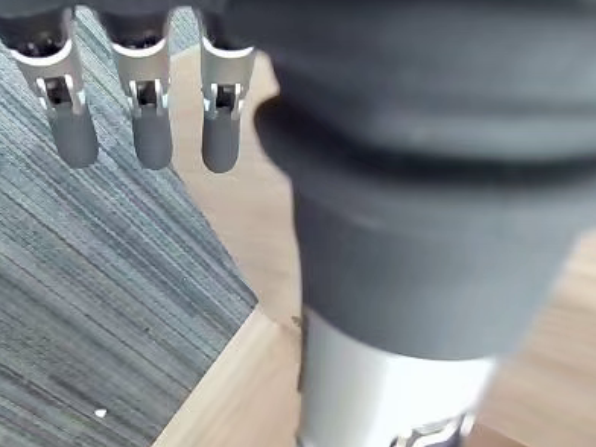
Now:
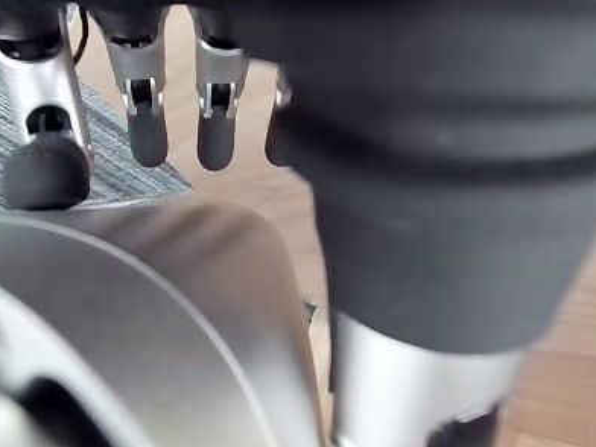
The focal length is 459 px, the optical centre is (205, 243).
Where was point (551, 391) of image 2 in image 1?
hidden
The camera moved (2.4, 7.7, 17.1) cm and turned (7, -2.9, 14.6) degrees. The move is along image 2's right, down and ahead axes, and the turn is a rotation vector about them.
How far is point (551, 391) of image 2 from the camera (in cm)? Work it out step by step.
In image 1: hidden, so can't triangulate
Depth by eye: about 43.5 cm
